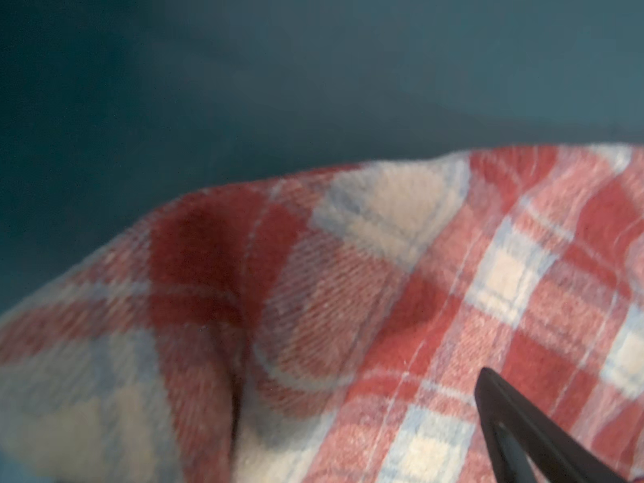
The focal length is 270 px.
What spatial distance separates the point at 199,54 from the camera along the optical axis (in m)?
0.09

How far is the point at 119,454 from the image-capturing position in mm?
65

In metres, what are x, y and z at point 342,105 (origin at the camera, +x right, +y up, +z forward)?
(0.008, 0.050, 0.104)

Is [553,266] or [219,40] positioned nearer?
[219,40]

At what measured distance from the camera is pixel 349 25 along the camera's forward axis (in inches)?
4.00

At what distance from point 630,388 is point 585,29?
188 millimetres

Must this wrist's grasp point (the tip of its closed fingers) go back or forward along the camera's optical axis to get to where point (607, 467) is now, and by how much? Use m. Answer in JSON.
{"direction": "back", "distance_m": 0.041}

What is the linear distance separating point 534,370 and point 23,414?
19.1 centimetres

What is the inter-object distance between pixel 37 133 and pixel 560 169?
0.20m

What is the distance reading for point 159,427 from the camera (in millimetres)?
78

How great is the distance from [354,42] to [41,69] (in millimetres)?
99

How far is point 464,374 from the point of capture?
119mm

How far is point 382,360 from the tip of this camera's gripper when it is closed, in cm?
2.3

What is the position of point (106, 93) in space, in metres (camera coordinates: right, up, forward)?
(-0.066, 0.043, 0.088)

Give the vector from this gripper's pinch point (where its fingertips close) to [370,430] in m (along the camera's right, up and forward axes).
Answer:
(0.014, -0.025, 0.018)

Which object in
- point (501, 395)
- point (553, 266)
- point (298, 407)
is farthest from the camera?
point (553, 266)

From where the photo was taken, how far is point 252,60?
0.314 ft

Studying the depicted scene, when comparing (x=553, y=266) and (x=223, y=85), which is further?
(x=553, y=266)

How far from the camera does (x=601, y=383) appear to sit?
13.8 cm

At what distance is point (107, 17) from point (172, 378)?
0.340 feet

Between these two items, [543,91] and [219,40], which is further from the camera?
[543,91]

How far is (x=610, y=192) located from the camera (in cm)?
12.4

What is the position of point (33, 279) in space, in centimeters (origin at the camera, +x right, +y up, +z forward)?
(-8.7, -1.1, 9.0)

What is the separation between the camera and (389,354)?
0.360 ft

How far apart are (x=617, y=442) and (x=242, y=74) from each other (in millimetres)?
271

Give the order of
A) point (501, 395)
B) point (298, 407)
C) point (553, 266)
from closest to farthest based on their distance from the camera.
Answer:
point (501, 395) < point (298, 407) < point (553, 266)

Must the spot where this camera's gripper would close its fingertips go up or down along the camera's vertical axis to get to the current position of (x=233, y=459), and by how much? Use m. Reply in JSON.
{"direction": "down", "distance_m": 0.022}
